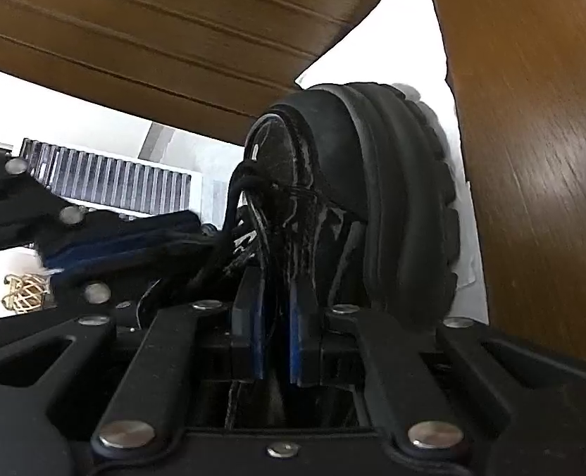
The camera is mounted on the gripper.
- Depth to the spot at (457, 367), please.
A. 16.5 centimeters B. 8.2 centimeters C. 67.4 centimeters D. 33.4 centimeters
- B.
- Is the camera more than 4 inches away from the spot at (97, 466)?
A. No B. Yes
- A.
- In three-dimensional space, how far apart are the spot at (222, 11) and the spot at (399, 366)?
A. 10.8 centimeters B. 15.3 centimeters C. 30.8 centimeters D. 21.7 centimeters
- C.
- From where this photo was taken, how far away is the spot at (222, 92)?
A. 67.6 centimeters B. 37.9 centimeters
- B.
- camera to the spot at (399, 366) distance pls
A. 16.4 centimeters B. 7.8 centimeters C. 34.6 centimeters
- B.
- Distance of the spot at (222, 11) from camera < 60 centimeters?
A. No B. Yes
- B.
